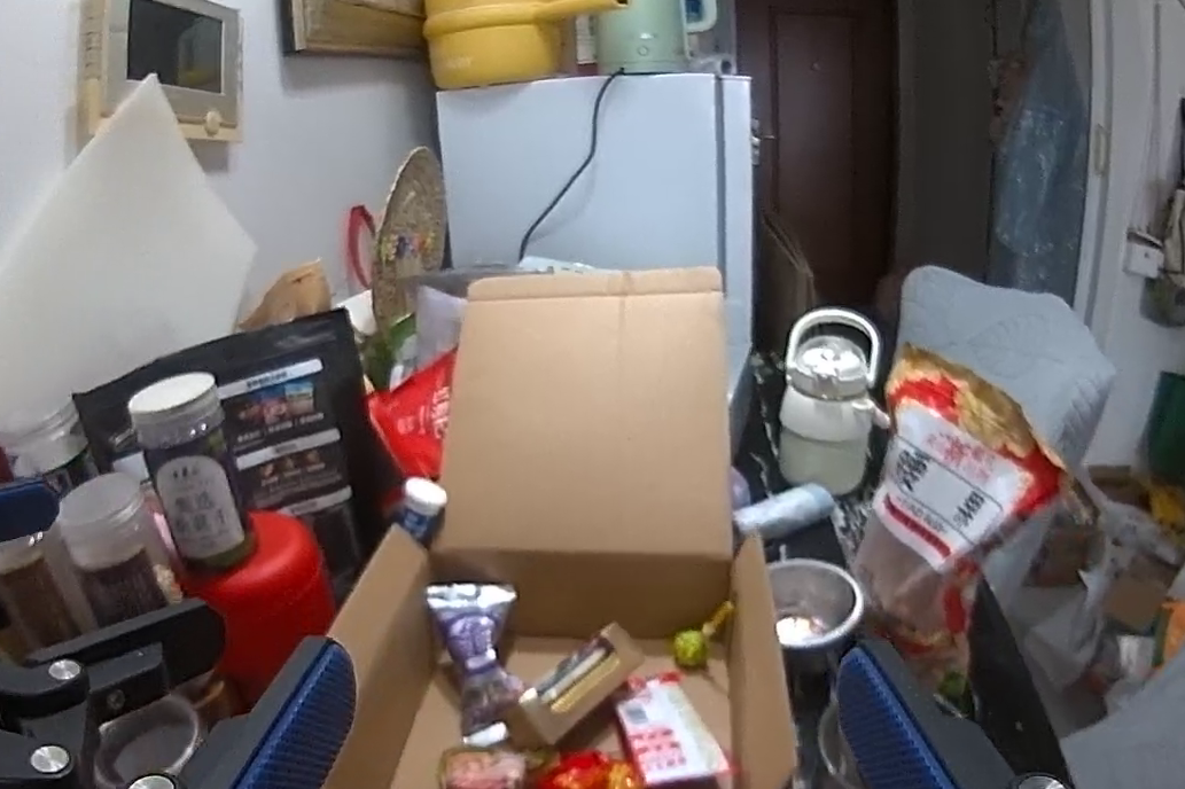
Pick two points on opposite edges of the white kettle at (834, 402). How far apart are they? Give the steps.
Real size ≈ 19.4 cm
Opposite edges: (826, 489), (843, 308)
Size in the image = √((843 − 826)² + (489 − 308)²) = 182 px
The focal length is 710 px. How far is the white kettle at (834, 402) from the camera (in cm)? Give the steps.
Distance from the camera = focal length × real size ÷ size in the image = 710 × 19.4 ÷ 182 = 75.7 cm
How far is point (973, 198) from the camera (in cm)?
280.2
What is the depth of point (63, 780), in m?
0.079
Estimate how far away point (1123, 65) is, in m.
1.298
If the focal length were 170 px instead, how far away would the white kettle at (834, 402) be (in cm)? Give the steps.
Distance from the camera = focal length × real size ÷ size in the image = 170 × 19.4 ÷ 182 = 18.1 cm
